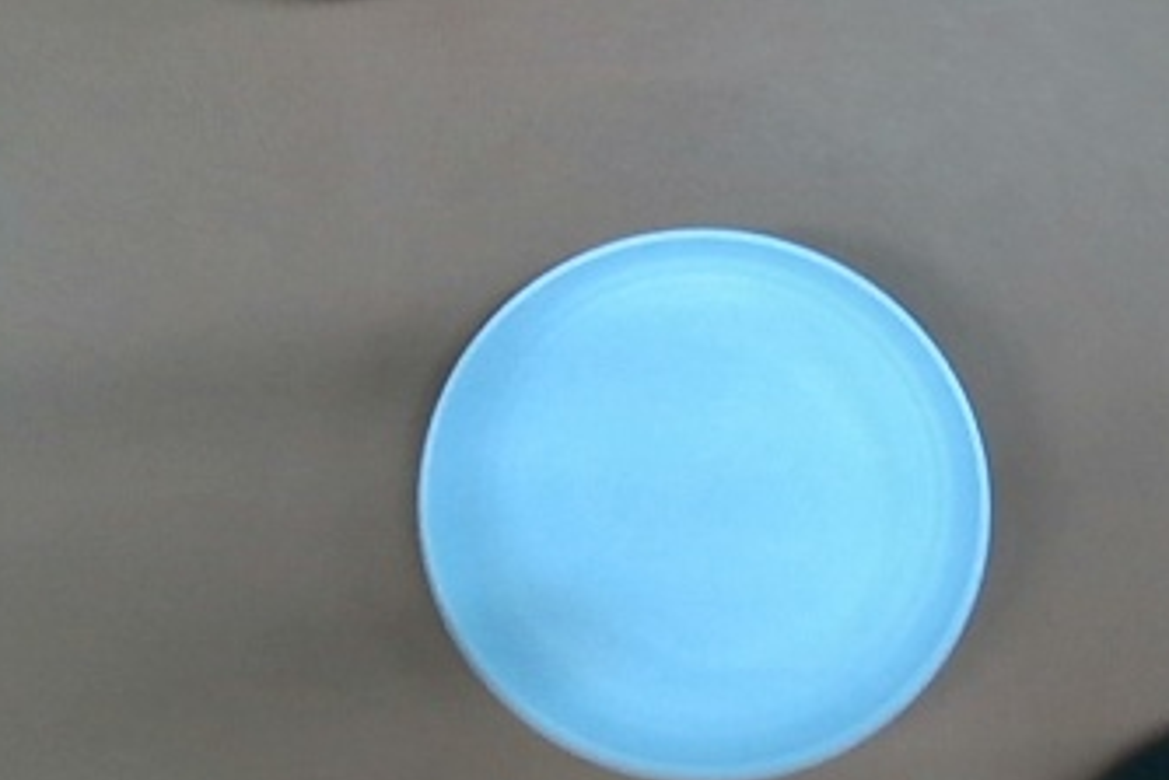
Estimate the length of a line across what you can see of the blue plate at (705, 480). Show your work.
Actual size ≈ 19.9 cm
Opposite edges: (421, 507), (988, 507)
Size in the image = 988 - 421 = 567 px
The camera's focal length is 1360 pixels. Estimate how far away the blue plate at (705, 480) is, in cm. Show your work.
Depth = focal length * actual size / size in the image = 1360 * 19.9 / 567 = 47.7 cm
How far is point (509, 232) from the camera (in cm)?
47.9
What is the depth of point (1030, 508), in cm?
49.3
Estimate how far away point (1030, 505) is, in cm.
49.2
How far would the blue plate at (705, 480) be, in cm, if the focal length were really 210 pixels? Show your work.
Depth = focal length * actual size / size in the image = 210 * 19.9 / 567 = 7.4 cm
